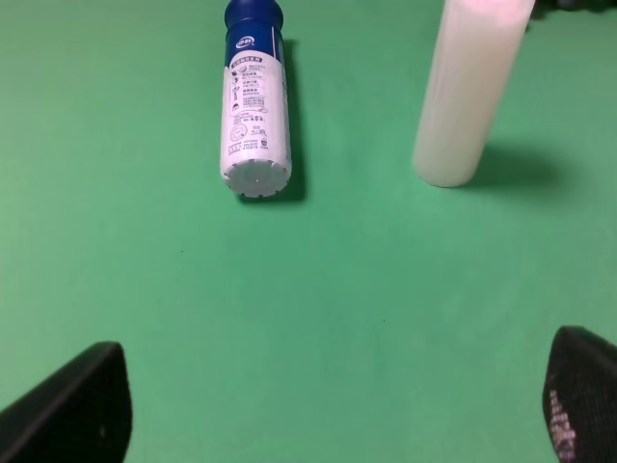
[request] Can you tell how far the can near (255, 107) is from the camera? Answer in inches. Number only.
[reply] 15.9
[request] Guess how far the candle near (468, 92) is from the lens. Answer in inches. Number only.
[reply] 13.9
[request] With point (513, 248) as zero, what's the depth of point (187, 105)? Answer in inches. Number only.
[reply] 4.1
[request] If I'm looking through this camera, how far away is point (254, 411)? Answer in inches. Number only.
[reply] 12.4
